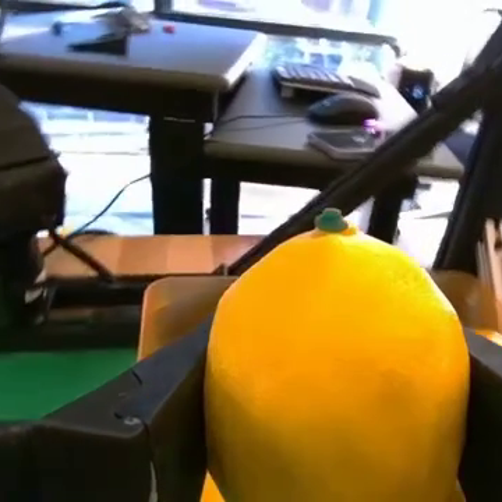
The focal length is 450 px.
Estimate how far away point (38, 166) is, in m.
0.28
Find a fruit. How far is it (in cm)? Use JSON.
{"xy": [336, 367], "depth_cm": 7.1}
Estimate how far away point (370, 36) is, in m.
2.91
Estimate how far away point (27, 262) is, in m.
0.31
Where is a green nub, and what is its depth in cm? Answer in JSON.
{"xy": [331, 222], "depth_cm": 8.8}
